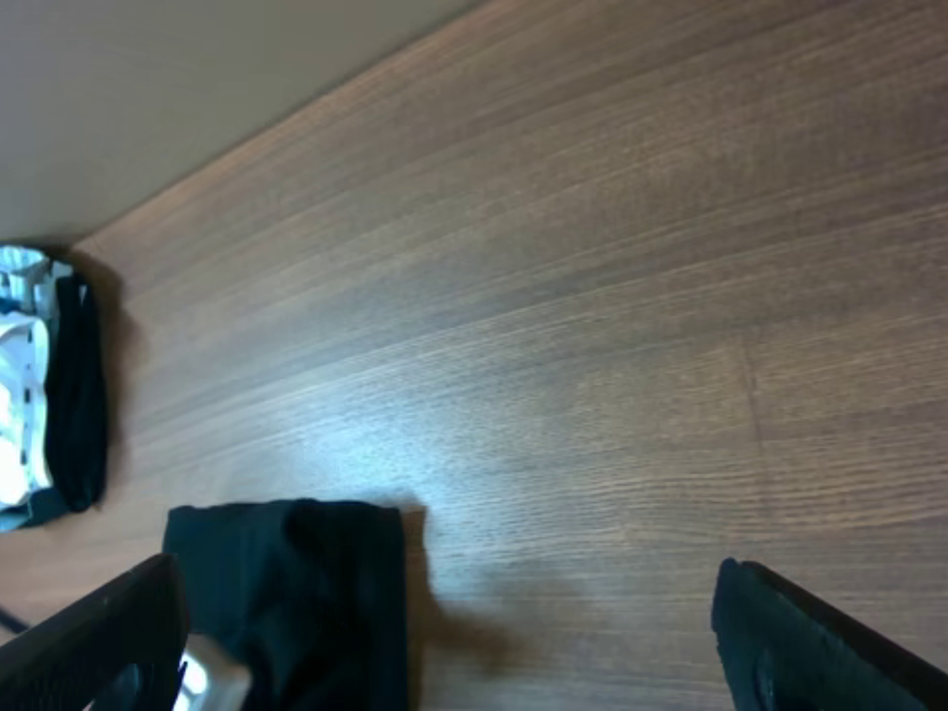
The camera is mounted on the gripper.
If I wanted my jaws lined up with the black garment near (293, 563), how far would I slide sideways? A rough figure will do.
11 cm to the left to line up with the black garment near (293, 563).

Moving forward 20 cm along where it's aimed, does the hand stay short of the black garment near (293, 563)? True or false?
true

